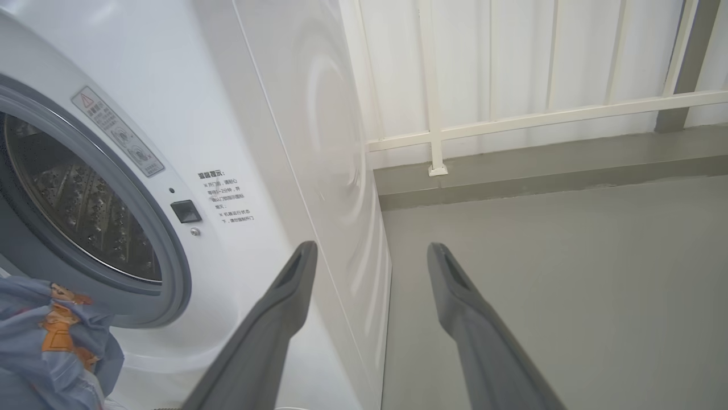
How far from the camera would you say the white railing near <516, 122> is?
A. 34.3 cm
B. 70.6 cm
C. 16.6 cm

B. 70.6 cm

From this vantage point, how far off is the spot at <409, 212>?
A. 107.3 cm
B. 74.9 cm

B. 74.9 cm

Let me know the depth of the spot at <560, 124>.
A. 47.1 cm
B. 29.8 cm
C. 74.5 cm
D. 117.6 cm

C. 74.5 cm

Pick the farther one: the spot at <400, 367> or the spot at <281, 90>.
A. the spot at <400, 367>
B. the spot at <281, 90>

A. the spot at <400, 367>

